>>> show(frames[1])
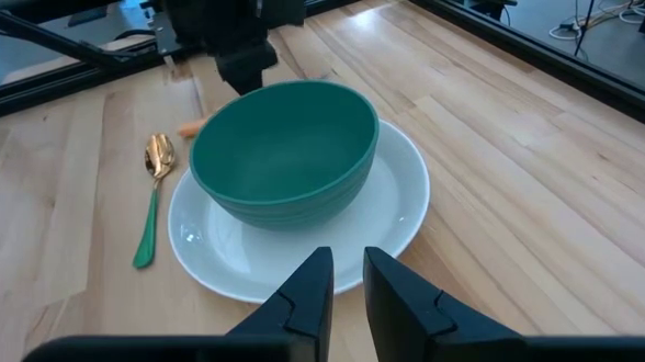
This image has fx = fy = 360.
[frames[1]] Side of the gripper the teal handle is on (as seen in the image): left
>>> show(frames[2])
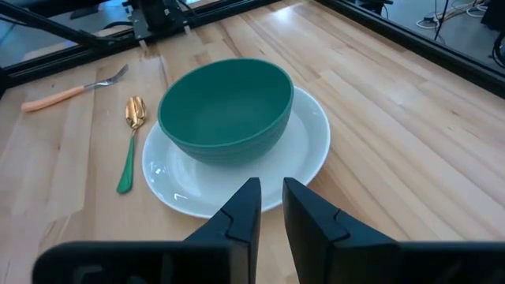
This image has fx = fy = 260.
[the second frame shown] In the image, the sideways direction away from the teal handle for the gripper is right.
